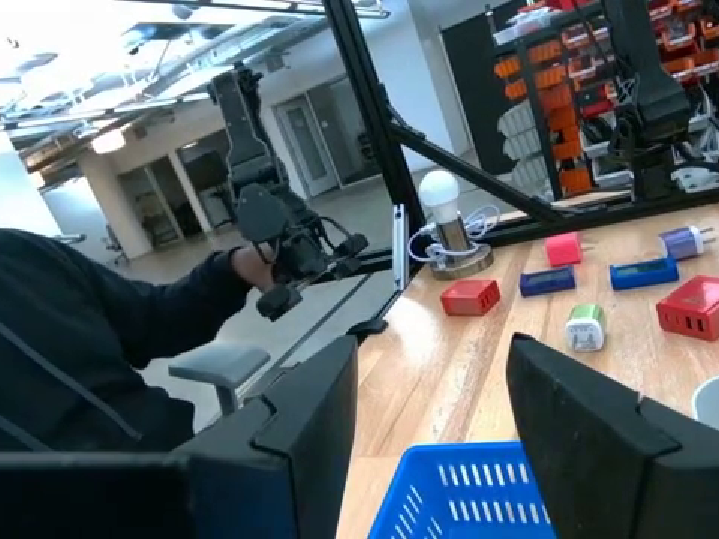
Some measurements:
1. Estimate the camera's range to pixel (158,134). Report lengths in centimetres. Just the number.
459.9
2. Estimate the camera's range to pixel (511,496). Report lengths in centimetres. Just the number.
27.1
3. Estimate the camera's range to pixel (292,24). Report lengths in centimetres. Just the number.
469.5
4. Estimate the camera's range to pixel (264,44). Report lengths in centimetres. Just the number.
468.0
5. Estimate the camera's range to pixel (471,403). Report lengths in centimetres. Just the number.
41.0
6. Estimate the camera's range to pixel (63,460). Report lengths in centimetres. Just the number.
3.7
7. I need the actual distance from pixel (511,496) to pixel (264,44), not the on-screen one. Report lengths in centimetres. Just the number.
506.0
